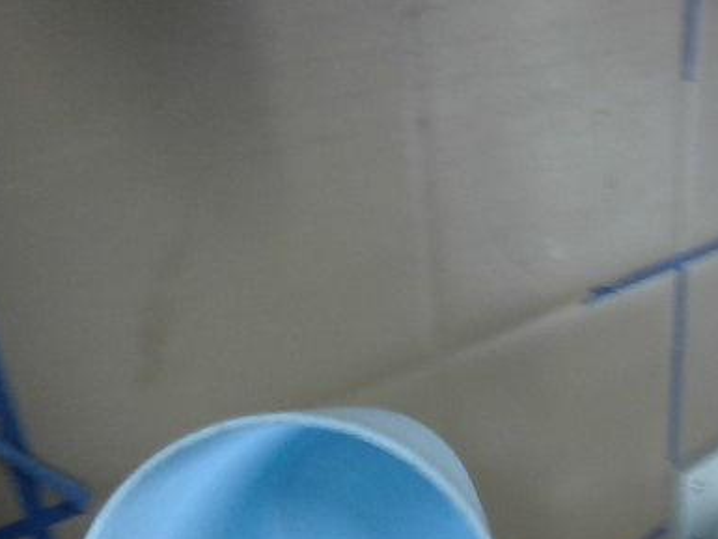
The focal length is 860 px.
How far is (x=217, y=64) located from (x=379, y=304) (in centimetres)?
16.9

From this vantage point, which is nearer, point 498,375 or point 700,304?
point 498,375

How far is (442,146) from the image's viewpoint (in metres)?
0.507

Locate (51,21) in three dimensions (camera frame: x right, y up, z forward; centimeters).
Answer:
(-12.6, 10.2, 37.2)

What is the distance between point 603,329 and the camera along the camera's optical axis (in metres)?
0.640

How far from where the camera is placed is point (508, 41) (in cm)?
51.6

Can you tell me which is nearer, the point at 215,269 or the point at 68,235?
the point at 68,235

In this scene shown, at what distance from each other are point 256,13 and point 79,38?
8.4 centimetres

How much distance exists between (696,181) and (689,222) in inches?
1.30

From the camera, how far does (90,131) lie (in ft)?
1.285

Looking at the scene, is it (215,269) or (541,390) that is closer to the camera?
(215,269)

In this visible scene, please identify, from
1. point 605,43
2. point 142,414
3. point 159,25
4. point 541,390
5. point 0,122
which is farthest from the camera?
point 541,390

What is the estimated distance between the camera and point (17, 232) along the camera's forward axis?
38.5 centimetres

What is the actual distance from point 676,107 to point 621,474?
11.95 inches

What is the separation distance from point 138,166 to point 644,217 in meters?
0.388

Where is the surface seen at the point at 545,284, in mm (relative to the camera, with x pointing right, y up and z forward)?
(129, -10, 589)

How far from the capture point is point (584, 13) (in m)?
0.547

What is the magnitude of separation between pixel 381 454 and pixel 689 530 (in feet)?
2.017

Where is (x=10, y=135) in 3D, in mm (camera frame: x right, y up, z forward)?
(-143, 55, 374)

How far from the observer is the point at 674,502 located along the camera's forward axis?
0.753 metres

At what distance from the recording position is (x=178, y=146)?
416mm

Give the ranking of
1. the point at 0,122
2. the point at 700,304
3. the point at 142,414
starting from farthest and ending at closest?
1. the point at 700,304
2. the point at 142,414
3. the point at 0,122

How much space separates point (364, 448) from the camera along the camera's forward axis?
0.700ft
